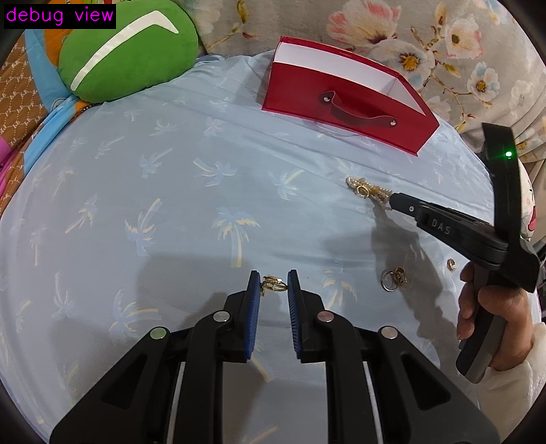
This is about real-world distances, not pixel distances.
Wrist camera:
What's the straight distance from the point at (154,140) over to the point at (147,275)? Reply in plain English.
The distance separating the point at (154,140) and the point at (147,275) is roughly 7.3 inches.
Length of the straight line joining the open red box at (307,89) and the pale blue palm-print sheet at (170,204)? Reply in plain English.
Measured in 3D, the distance from the open red box at (307,89) to the pale blue palm-print sheet at (170,204) is 10.4 inches.
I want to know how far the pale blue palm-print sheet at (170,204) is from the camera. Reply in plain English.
The camera sees the pale blue palm-print sheet at (170,204) at a depth of 7.3 inches.
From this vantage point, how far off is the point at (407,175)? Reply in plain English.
The camera is separated from the point at (407,175) by 11.6 inches.
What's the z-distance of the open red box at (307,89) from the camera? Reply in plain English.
Looking through the camera, the open red box at (307,89) is about 11.0 inches away.
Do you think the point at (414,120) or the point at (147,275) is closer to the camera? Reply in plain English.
Of the point at (414,120) and the point at (147,275), nearest the camera position is the point at (147,275).
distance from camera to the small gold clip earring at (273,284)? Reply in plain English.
The photo places the small gold clip earring at (273,284) at a depth of 5.1 inches.
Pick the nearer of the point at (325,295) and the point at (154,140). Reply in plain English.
Comparing the point at (325,295) and the point at (154,140), the smaller distance from the camera belongs to the point at (325,295).
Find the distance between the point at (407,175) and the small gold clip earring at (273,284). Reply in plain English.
The vector from the point at (407,175) to the small gold clip earring at (273,284) has a length of 11.9 inches.
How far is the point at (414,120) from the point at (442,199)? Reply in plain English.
The estimated distance from the point at (442,199) to the point at (414,120) is 5.9 inches.
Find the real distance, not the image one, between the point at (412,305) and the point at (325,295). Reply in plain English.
The distance separating the point at (412,305) and the point at (325,295) is roughly 4.0 inches.
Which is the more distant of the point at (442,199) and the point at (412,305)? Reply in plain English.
Of the point at (442,199) and the point at (412,305), the more distant from the viewpoint is the point at (442,199).
